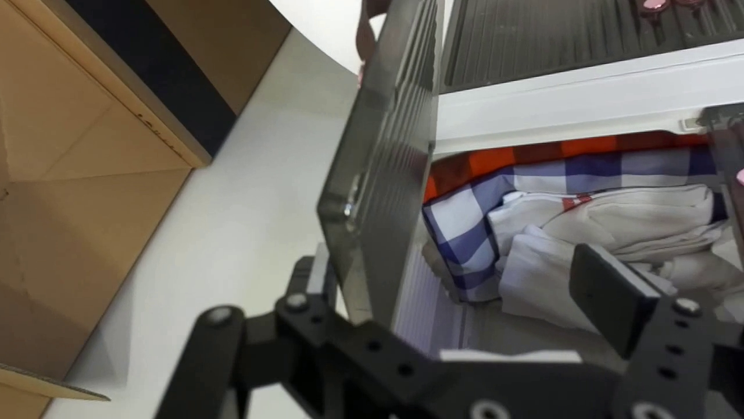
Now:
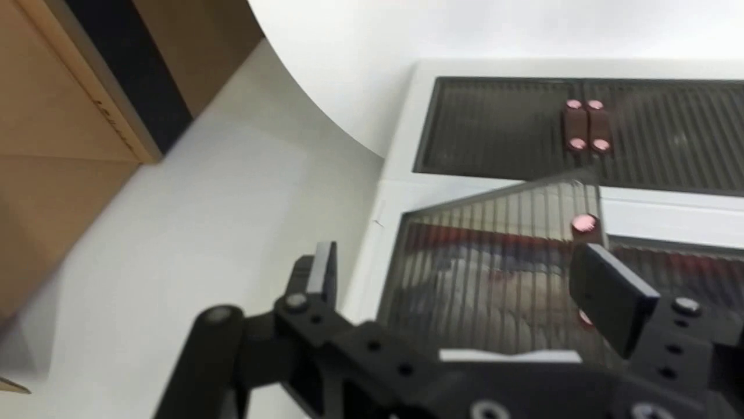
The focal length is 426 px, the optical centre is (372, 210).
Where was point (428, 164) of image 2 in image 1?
[453, 83]
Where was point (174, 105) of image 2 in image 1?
[214, 104]
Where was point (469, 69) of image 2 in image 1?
out of view
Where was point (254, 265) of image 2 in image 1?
[304, 250]
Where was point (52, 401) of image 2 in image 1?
[130, 407]
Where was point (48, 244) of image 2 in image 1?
[117, 258]
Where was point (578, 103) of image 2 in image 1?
out of view
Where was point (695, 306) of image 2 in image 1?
on the gripper
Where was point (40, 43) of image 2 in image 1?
[74, 66]
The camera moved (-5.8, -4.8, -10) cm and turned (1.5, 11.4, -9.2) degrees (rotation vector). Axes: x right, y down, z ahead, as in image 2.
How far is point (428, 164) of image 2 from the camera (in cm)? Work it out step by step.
Match in image 1: (453, 83)
Lens distortion: small
With the camera's turn undone = (453, 83) rotated by (-1.5, -11.4, 9.2) degrees = (385, 105)
Shift in y = 105 - 164 = -59 px
Pixels from centre = 105 - 210 = -105 px
Depth = (focal length * move down - pixels from centre * move ahead) / shift = (426 * (-4.8) - (-105) * (-10)) / (-59) = (-2044.8 - 1050) / (-59) = -3094.8 / (-59) = 52.5 cm
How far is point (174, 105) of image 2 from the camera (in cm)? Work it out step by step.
Match in image 1: (214, 104)
Lens distortion: small
With the camera's turn undone = (214, 104) rotated by (-1.5, -11.4, 9.2) degrees = (131, 73)
Shift in x = 131 - 174 = -43 px
Pixels from centre = 131 - 372 = -241 px
Depth = (focal length * move right - pixels from centre * move ahead) / shift = (426 * (-5.8) - (-241) * (-10)) / (-43) = (-2470.8 - 2410) / (-43) = -4880.8 / (-43) = 113.5 cm
